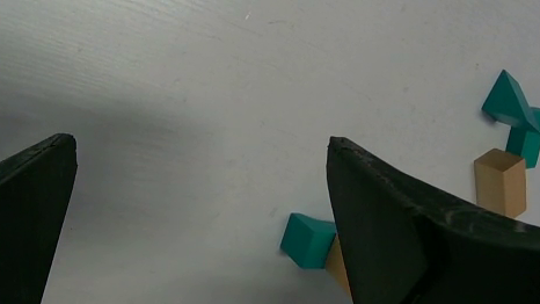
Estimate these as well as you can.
**Question:** will need to grip the teal block at pixel column 309, row 236, how wide is it
**Answer:** My estimate is 29 millimeters.

**Question:** Tell me the distance between the camera and the teal block at pixel column 309, row 236.
**Answer:** Approximately 271 millimeters.

**Question:** The tan-brown block at pixel column 500, row 171 to the teal block at pixel column 309, row 236, how far?
**Answer:** My estimate is 172 millimeters.

